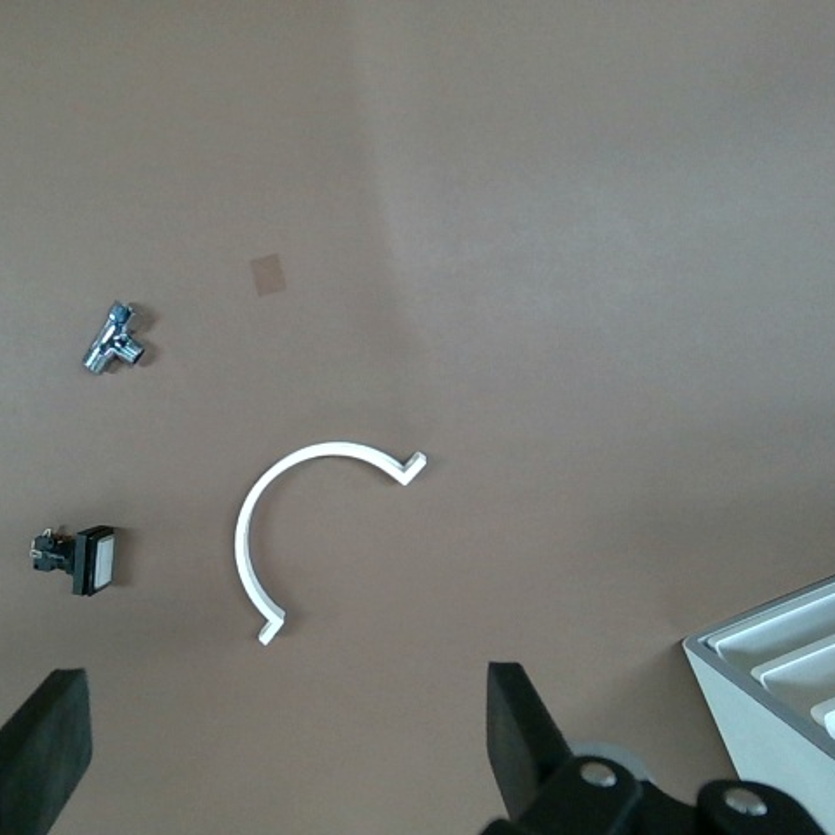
Can you see if the curved white clip is left of the fingertips? Write 1 for yes and 0 for no.
0
Is the gripper going to be short of the curved white clip even after moving 200 mm in the direction it points? Write 1 for yes and 0 for no.
1
